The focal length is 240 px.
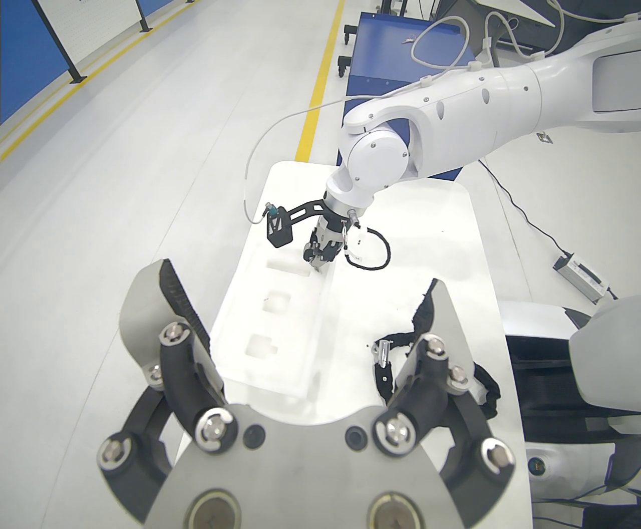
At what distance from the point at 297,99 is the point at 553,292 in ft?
7.455

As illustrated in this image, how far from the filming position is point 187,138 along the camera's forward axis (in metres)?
1.747

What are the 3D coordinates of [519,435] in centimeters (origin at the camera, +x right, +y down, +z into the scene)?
(38.0, 29.6, 39.2)

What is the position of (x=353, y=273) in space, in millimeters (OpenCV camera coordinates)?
(109, 10, 555)

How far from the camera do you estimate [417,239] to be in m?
0.609

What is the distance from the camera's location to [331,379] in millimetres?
441

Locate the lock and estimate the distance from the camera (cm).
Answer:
[385, 357], 43.3 cm

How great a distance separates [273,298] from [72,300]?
126.0 centimetres

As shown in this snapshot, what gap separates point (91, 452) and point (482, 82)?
1457mm

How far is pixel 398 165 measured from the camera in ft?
0.985

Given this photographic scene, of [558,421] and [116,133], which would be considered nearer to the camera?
[558,421]

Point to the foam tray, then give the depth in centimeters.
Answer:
[280,320], 46.2 centimeters

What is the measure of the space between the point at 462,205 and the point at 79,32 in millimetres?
3977

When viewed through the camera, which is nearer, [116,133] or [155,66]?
[116,133]

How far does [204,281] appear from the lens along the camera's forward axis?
1187 millimetres

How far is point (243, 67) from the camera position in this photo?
231.3 centimetres

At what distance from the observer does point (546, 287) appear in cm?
123.8

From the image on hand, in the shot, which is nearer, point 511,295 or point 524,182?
point 511,295

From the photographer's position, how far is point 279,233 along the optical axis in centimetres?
38.1
